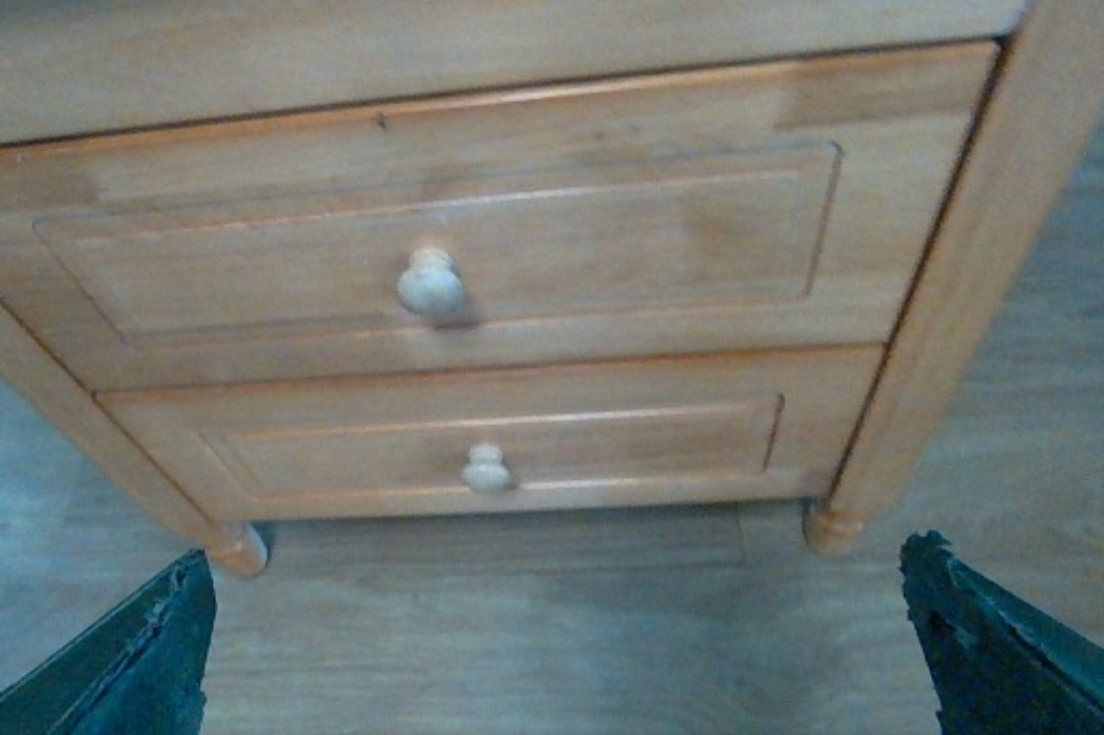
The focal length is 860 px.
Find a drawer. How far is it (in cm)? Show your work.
Location: (716, 427)
Opposite edges: (160, 461), (855, 420)
Apparent span = √((855 − 160)² + (461 − 420)²) = 696 px
True span ≈ 36.1 cm
Depth = focal length × true span / apparent span = 860 × 36.1 / 696 = 44.6 cm
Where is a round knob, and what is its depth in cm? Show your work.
Location: (428, 287)
Opposite edges: (431, 248), (431, 315)
Apparent span = 315 − 248 = 67 px
True span ≈ 2.5 cm
Depth = focal length × true span / apparent span = 860 × 2.5 / 67 = 32.1 cm
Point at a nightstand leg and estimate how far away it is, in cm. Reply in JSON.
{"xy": [831, 529], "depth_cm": 53.0}
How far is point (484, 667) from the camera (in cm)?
56.3
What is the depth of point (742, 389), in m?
0.39
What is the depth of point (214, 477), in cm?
48.3
